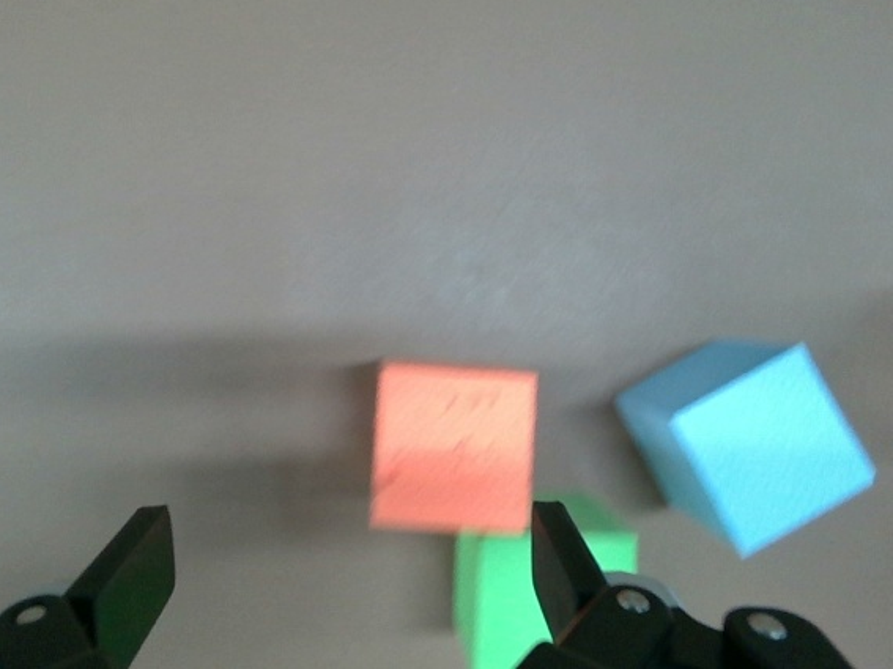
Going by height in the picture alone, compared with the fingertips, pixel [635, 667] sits lower.
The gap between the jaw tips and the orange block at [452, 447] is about 7.4 centimeters.
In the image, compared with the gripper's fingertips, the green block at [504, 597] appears lower.
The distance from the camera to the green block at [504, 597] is 23.0 centimeters.
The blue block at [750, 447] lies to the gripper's right.
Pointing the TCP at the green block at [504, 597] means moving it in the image down.
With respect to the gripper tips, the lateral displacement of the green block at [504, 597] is 5.4 centimeters to the right.
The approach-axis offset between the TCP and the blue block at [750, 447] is 6.8 centimeters.
